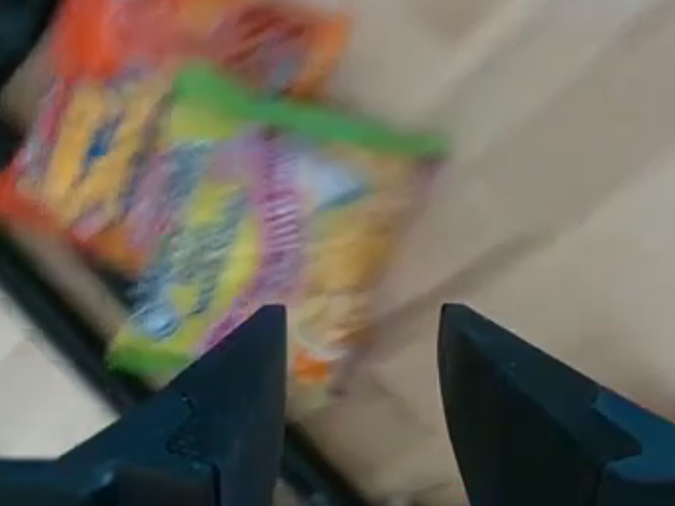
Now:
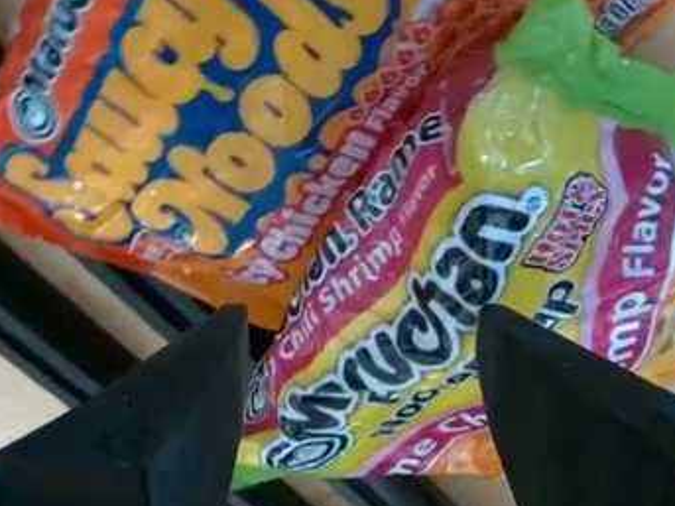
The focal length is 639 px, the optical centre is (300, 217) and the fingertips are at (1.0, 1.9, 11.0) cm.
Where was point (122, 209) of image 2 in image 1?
[71, 201]
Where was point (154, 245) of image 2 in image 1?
[90, 222]
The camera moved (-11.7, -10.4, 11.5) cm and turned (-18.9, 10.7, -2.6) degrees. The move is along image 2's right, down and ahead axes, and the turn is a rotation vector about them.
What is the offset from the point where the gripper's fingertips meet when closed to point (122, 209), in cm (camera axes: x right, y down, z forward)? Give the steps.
Same point in image 1: (71, 201)
Lens distortion: small
With the camera's turn undone = (71, 201) rotated by (18.9, -10.7, 2.6) degrees = (-93, -49)
Parallax in y = -49 − 209 = -258 px
Pixels from centre = -49 − 217 = -266 px
Depth = (focal length × move down − pixels from centre × move ahead) / parallax = (639 × (-10.4) − (-266) × 11.5) / (-258) = (-6645.6 − (-3059)) / (-258) = -3586.6 / (-258) = 13.9 cm
Right of the camera = (x − centre x) × depth / focal length = (122 − 300) × 13.9 / 639 = -3.9 cm
Down from the camera = (y − centre y) × depth / focal length = (209 − 217) × 13.9 / 639 = -0.2 cm
From the fingertips = (right, down, depth) − fingertips = (-3.9, -0.2, 13.9) − (1.0, 1.9, 11.0) = (-4.9, -2.1, 2.9) cm
Between the fingers? no
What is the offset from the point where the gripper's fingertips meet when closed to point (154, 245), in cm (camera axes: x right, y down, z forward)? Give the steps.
Same point in image 1: (90, 222)
Lens distortion: small
With the camera's turn undone = (90, 222) rotated by (18.9, -10.7, 2.6) degrees = (-66, -21)
Parallax in y = -21 − 245 = -266 px
Pixels from centre = -21 − 217 = -238 px
Depth = (focal length × move down − pixels from centre × move ahead) / parallax = (639 × (-10.4) − (-238) × 11.5) / (-266) = (-6645.6 − (-2737)) / (-266) = -3908.6 / (-266) = 14.7 cm
Right of the camera = (x − centre x) × depth / focal length = (154 − 300) × 14.7 / 639 = -3.4 cm
Down from the camera = (y − centre y) × depth / focal length = (245 − 217) × 14.7 / 639 = 0.6 cm
From the fingertips = (right, down, depth) − fingertips = (-3.4, 0.6, 14.7) − (1.0, 1.9, 11.0) = (-4.4, -1.3, 3.7) cm
Between the fingers? no
